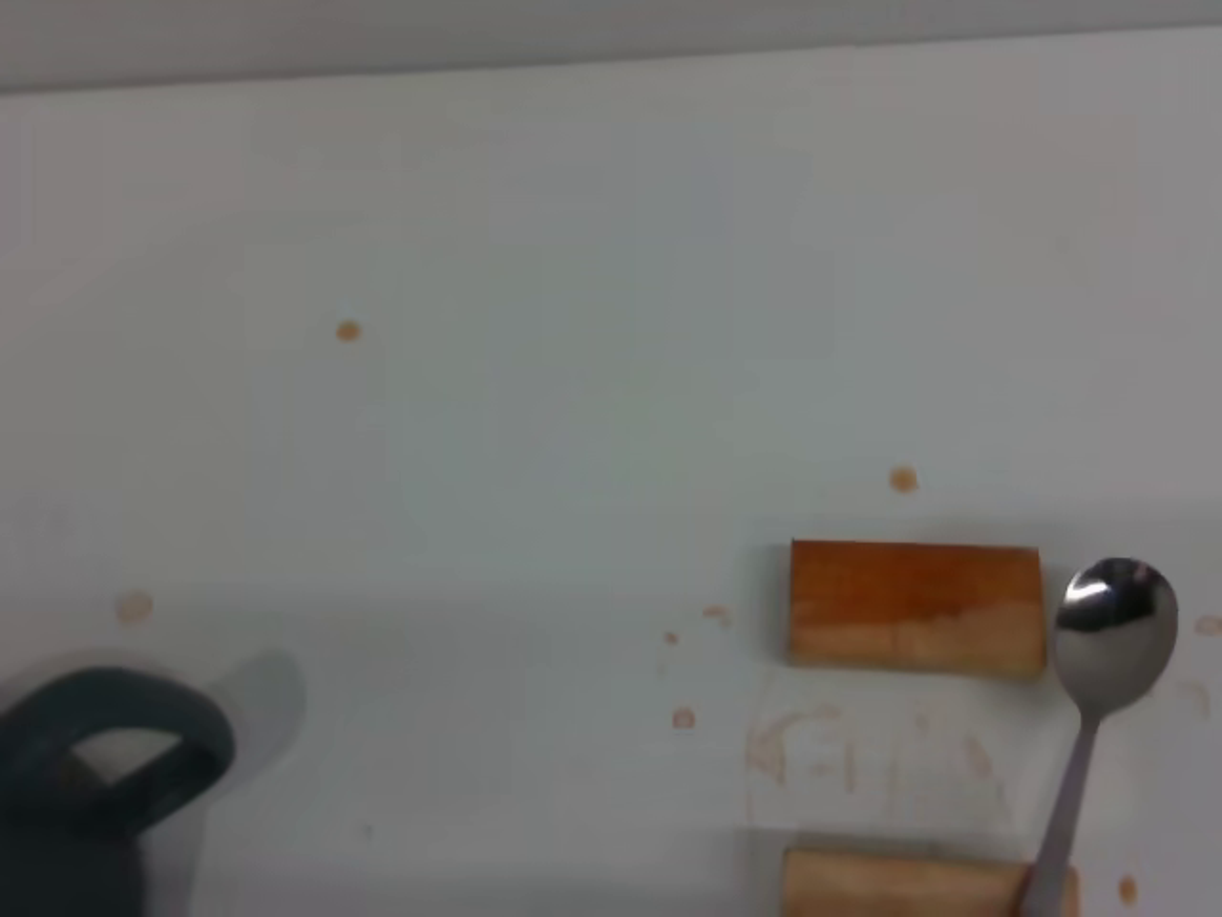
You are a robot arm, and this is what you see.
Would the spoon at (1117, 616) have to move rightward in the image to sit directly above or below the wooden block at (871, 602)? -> no
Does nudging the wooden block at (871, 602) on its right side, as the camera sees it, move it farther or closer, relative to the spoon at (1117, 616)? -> farther
